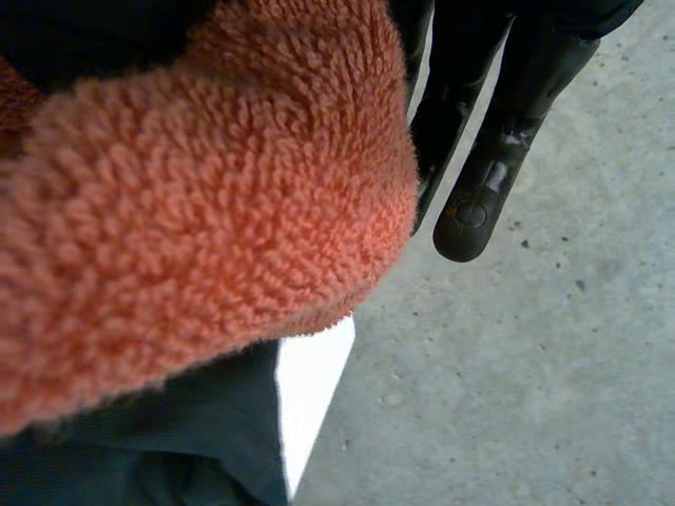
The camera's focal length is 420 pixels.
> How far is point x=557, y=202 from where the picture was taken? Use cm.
43.7 centimeters
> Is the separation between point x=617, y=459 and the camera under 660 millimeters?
Yes
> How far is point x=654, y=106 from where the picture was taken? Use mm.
405 millimeters
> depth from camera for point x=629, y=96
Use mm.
408 millimeters
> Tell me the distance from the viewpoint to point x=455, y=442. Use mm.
503 millimeters
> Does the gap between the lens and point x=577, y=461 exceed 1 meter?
No
